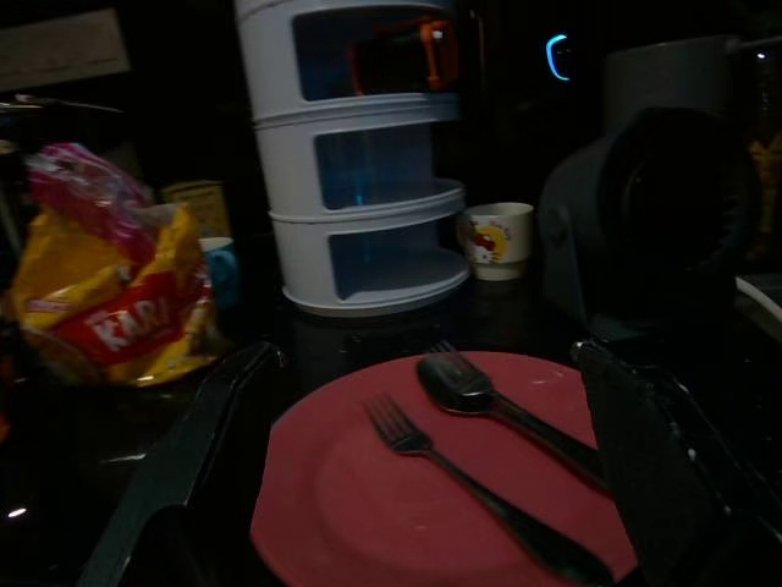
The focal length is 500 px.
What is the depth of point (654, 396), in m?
0.079
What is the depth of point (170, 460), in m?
0.070
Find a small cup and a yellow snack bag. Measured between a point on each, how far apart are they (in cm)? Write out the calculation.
Small cup: at (495, 239), depth ~ 58.1 cm
Yellow snack bag: at (116, 306), depth ~ 41.5 cm
Gap across the image ~ 36.0 cm
Depth gap = 58.1 - 41.5 = 16.6 cm
Distance = sqrt(gap across the image**2 + depth gap**2) = sqrt(36.0**2 + 16.6**2) = 39.6 cm
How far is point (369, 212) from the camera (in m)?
0.510
